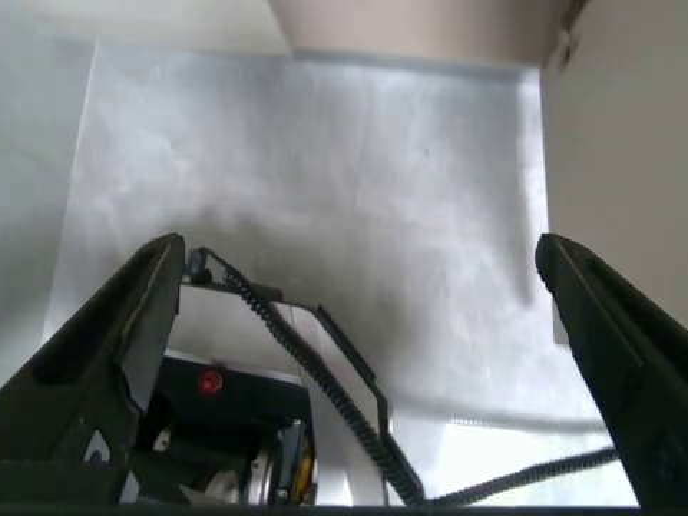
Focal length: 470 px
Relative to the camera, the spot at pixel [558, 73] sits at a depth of 66 cm.
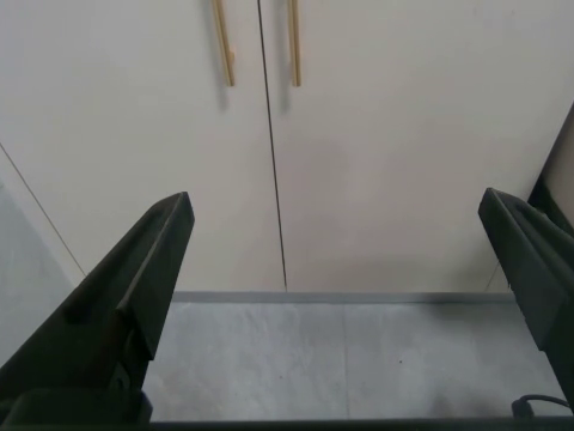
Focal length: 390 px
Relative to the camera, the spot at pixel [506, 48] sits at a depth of 46 cm.
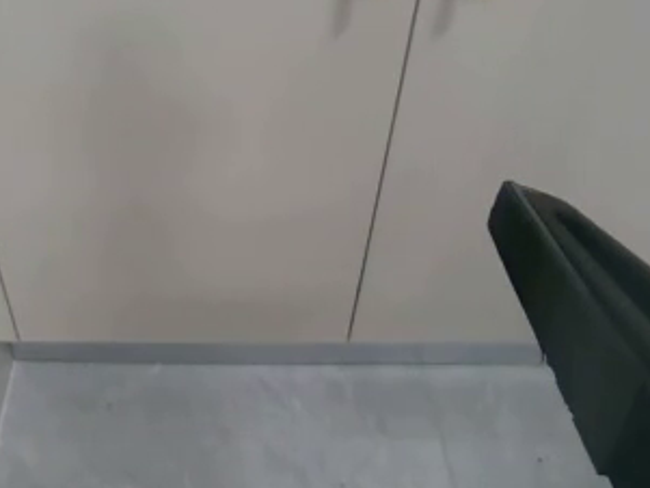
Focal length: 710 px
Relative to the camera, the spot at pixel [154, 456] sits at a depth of 86 cm.
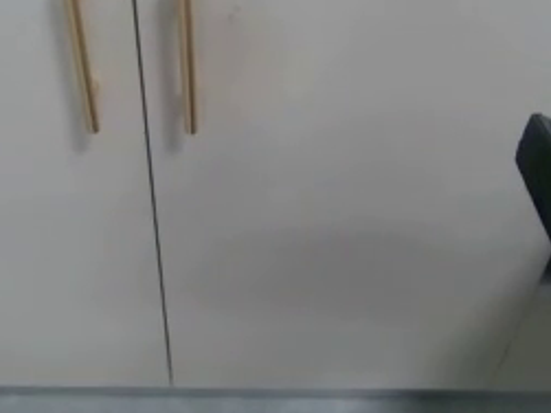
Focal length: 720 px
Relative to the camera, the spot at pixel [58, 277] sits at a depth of 76 cm.
